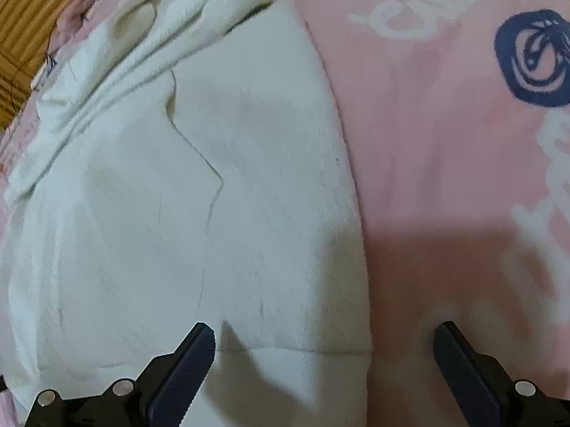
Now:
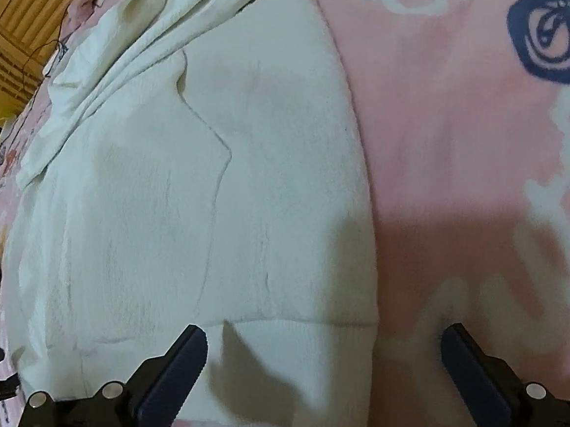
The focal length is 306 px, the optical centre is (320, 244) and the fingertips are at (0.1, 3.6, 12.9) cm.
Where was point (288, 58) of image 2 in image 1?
[278, 84]
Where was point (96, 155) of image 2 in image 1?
[86, 175]
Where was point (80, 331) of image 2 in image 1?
[73, 354]
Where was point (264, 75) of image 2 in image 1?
[254, 101]
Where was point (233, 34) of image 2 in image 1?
[223, 56]
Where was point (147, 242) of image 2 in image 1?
[140, 267]
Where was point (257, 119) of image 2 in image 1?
[248, 147]
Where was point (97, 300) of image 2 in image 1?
[89, 323]
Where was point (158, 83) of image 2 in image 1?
[148, 104]
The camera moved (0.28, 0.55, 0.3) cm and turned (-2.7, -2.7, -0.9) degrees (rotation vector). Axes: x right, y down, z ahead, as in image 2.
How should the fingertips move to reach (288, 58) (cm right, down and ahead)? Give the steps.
Match in image 1: (278, 84)
Lens distortion: too large to triangulate
Depth ≈ 14.0 cm
Right of the camera ≈ -1.7 cm
Down from the camera ≈ -9.9 cm
Offset = (right, down, depth) - fingertips = (-1.7, -9.9, 14.0) - (0.1, 3.6, 12.9) = (-1.8, -13.5, 1.1) cm
Would the fingertips close on that exact spot? no
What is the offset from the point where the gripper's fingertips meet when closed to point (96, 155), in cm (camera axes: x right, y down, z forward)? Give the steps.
Match in image 1: (86, 175)
Lens distortion: too large to triangulate
Depth ≈ 20.0 cm
Right of the camera ≈ -19.2 cm
Down from the camera ≈ -7.6 cm
Offset = (right, down, depth) - fingertips = (-19.2, -7.6, 20.0) - (0.1, 3.6, 12.9) = (-19.3, -11.2, 7.1) cm
Would the fingertips close on that exact spot? no
